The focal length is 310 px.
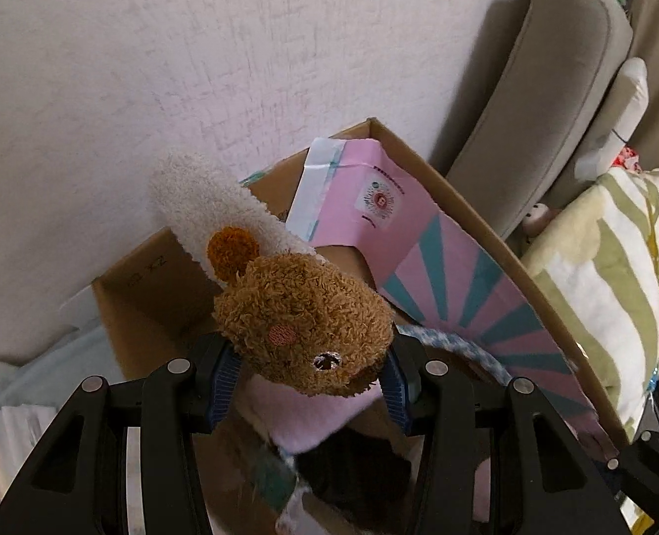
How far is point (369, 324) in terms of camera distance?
0.088 meters

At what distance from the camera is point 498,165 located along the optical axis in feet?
0.984

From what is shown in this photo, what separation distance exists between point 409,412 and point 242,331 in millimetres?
52

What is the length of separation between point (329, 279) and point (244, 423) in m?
0.143

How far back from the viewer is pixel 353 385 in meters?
0.093

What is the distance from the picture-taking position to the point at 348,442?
0.179 metres

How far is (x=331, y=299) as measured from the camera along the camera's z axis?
85mm

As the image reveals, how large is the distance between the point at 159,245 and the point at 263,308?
0.098 metres

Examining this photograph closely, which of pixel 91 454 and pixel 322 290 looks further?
pixel 322 290

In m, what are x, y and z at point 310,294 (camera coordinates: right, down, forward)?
(-0.005, 0.008, 0.084)

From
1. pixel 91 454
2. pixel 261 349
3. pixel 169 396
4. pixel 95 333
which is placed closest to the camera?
pixel 91 454

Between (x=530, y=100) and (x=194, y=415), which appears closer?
(x=194, y=415)

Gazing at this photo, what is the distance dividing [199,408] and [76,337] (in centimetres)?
22.4

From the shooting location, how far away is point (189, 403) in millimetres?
67

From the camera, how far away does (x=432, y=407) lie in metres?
0.069

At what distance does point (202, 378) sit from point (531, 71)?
13.74 inches

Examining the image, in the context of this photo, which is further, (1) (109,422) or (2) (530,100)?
(2) (530,100)

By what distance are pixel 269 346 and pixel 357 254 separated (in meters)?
0.174

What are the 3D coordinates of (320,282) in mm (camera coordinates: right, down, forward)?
(-2, 4, 87)

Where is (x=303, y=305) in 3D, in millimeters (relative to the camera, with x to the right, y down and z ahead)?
(-7, 10, 83)

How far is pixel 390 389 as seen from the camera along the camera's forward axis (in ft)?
0.282

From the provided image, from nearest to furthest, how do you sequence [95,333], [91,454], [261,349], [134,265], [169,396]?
1. [91,454]
2. [169,396]
3. [261,349]
4. [134,265]
5. [95,333]

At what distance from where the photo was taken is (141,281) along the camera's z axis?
15.1cm
